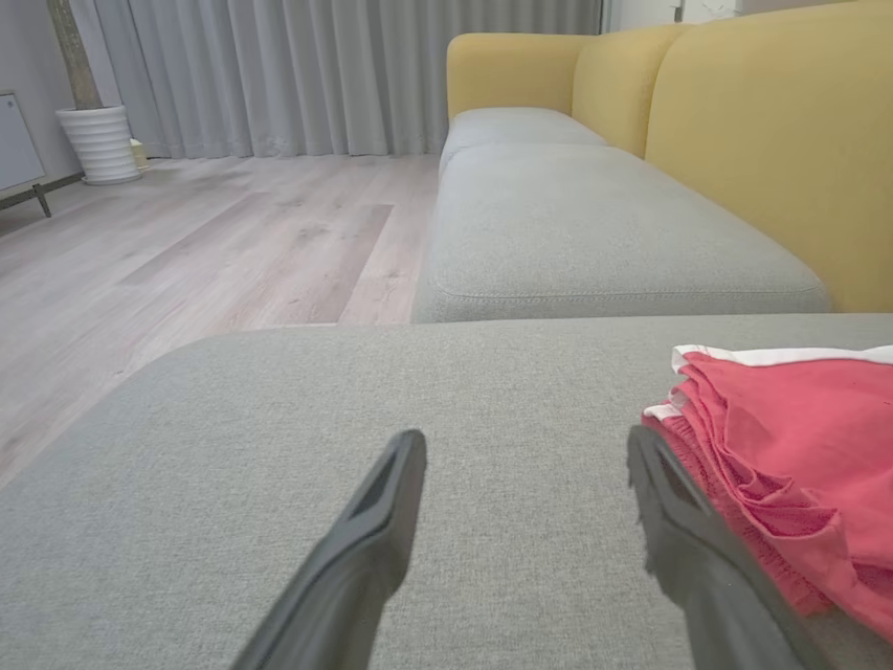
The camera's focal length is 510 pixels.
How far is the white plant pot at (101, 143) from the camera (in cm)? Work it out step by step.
Actual size ≈ 28.0 cm
Edges: (75, 150), (130, 136)
Apparent size = √((130 − 75)² + (150 − 136)²) = 57 px
Distance from the camera = focal length × actual size / apparent size = 510 × 28.0 / 57 = 250.5 cm
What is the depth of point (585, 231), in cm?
73.2
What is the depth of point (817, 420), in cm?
24.6
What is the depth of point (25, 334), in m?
1.240
